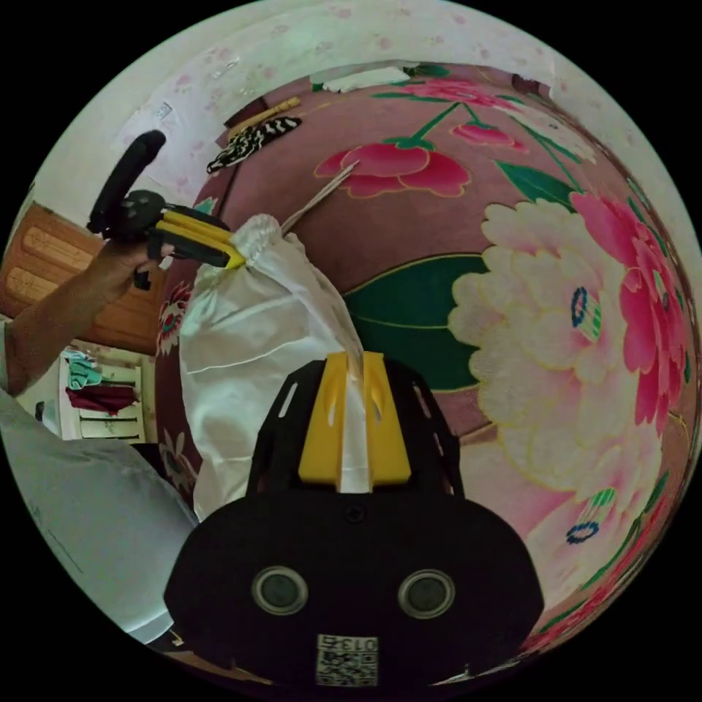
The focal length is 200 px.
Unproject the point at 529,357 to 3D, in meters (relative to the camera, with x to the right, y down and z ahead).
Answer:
(0.213, -0.001, 0.194)

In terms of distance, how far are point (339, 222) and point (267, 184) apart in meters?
0.26

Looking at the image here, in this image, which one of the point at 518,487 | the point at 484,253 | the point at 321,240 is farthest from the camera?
the point at 321,240

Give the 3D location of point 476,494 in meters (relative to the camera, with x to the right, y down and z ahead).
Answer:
(0.145, 0.160, 0.185)

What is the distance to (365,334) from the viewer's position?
0.24 metres

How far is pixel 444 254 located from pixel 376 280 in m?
0.10

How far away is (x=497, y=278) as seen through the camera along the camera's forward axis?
21.5cm

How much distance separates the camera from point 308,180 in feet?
1.02

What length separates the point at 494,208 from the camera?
22.5 centimetres

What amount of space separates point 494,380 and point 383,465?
0.21 meters

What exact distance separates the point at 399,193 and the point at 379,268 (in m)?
0.16

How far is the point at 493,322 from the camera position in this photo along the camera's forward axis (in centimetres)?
21.0

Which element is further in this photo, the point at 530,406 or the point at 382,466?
the point at 530,406

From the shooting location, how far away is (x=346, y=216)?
0.28m

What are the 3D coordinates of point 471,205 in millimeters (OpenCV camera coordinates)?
(182, -236, 234)

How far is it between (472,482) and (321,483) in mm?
221

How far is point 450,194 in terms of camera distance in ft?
0.80

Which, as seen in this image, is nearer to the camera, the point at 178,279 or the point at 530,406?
the point at 530,406

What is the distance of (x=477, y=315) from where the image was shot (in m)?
0.22

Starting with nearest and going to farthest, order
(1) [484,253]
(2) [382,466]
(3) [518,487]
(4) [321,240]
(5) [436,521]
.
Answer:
(5) [436,521]
(2) [382,466]
(3) [518,487]
(1) [484,253]
(4) [321,240]

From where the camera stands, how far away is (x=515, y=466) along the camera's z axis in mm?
180

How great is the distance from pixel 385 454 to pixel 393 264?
0.24m

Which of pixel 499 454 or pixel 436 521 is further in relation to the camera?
pixel 499 454
